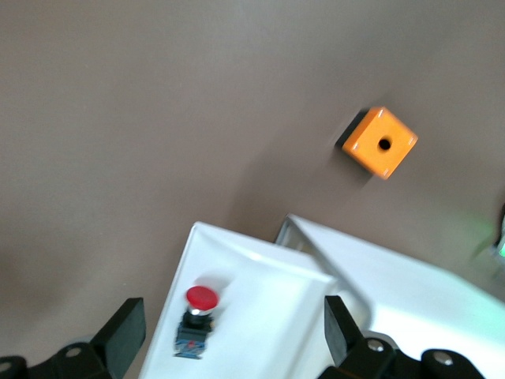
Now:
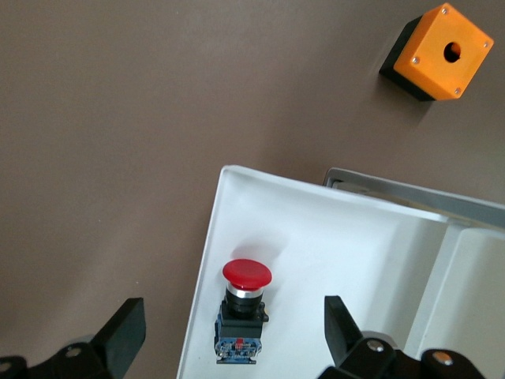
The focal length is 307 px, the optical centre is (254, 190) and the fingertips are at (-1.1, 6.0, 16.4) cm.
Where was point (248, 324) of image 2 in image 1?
[198, 332]
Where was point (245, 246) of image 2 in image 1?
[205, 277]
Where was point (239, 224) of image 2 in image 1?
[202, 262]
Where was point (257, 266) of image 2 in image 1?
[210, 293]
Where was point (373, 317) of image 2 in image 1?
[289, 339]
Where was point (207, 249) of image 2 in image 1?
[178, 277]
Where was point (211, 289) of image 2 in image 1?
[177, 304]
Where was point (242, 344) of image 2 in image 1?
[193, 345]
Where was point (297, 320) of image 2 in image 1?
[235, 332]
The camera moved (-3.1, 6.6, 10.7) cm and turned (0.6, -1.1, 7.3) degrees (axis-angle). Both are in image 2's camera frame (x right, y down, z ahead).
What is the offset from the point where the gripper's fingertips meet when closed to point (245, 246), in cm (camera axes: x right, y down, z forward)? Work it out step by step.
Match in image 1: (205, 277)
Lens distortion: small
Without the rotation = (205, 277) rotated by (-0.6, 1.1, -7.3) degrees = (223, 285)
Parallax in y = 285 − 246 = 39 px
Pixels from centre = 285 − 190 = 95 px
Depth = (focal length × move down − pixels from centre × move ahead) / parallax = (307 × 6.6 − 95 × 10.7) / 39 = (2026.2 − 1016.5) / 39 = 1009.7 / 39 = 25.9 cm
Right of the camera = (x − centre x) × depth / focal length = (245 − 254) × 25.9 / 307 = -0.8 cm
Down from the camera = (y − centre y) × depth / focal length = (246 − 190) × 25.9 / 307 = 4.7 cm
From the fingertips = (right, down, depth) − fingertips = (-0.8, 4.7, 25.9) − (-1.1, 6.0, 16.4) = (0.3, -1.3, 9.5) cm
Between the fingers? no
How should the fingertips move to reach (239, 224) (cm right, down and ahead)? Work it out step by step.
Match in image 1: (202, 262)
Lens distortion: small
Without the rotation = (202, 262) rotated by (-0.6, 1.1, -7.3) degrees = (218, 271)
Parallax in y = 271 − 224 = 47 px
Pixels from centre = 271 − 190 = 81 px
Depth = (focal length × move down − pixels from centre × move ahead) / parallax = (307 × 6.6 − 81 × 10.7) / 47 = (2026.2 − 866.7) / 47 = 1159.5 / 47 = 24.7 cm
Right of the camera = (x − centre x) × depth / focal length = (239 − 254) × 24.7 / 307 = -1.2 cm
Down from the camera = (y − centre y) × depth / focal length = (224 − 190) × 24.7 / 307 = 2.7 cm
From the fingertips = (right, down, depth) − fingertips = (-1.2, 2.7, 24.7) − (-1.1, 6.0, 16.4) = (-0.1, -3.3, 8.3) cm
Between the fingers? no
